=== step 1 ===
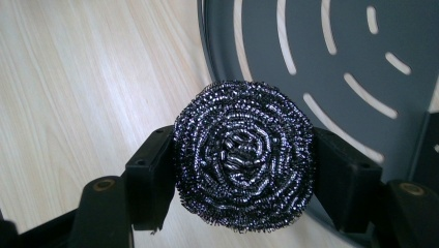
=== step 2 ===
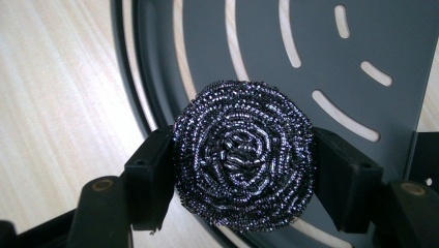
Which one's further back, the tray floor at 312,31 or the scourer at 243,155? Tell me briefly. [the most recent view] The tray floor is the more distant one.
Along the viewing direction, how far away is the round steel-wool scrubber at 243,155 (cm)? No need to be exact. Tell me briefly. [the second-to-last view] Roughly 8 cm.
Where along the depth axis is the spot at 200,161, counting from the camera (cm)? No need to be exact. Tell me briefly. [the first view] It's about 8 cm away.
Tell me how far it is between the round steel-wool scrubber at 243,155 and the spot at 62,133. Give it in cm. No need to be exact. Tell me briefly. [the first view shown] Estimated: 21 cm.
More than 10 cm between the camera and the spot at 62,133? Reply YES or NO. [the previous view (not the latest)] YES.
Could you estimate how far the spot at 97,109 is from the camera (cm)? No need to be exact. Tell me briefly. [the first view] Looks like 21 cm.
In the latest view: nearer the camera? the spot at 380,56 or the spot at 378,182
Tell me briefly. The spot at 378,182 is closer.
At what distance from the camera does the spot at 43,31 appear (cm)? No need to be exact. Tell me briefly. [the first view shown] It's 22 cm away.
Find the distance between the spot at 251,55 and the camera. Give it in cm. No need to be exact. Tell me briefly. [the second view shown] It's roughly 17 cm from the lens.
